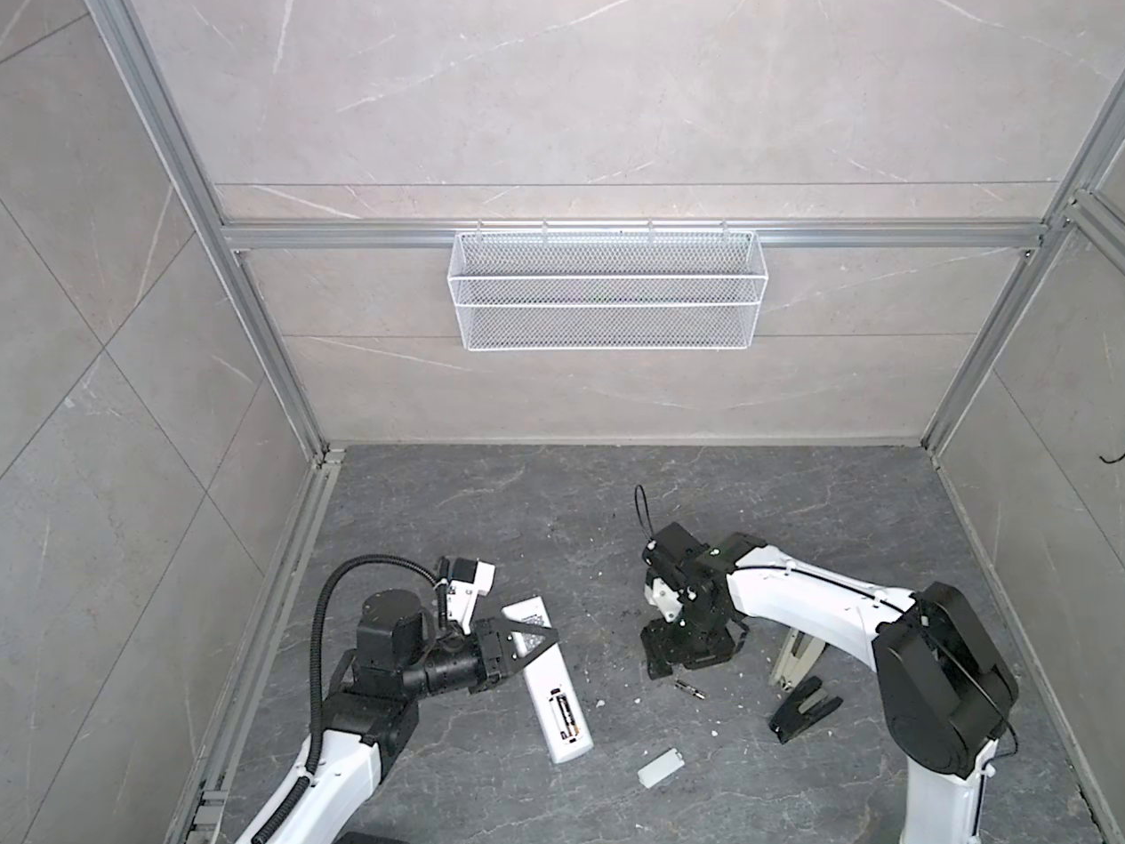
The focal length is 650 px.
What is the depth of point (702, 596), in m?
0.689
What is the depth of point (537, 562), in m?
1.065
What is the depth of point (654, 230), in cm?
91.2
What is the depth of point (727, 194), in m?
0.901
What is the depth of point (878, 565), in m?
1.067
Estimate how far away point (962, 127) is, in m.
0.846
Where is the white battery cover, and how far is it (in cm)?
(657, 769), 84.9 cm
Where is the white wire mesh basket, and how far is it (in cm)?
(545, 274), 93.5 cm
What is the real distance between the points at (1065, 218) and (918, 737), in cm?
79.6
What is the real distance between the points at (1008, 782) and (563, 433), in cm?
87.8
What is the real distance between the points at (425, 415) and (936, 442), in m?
0.974
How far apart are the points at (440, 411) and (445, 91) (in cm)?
54.3
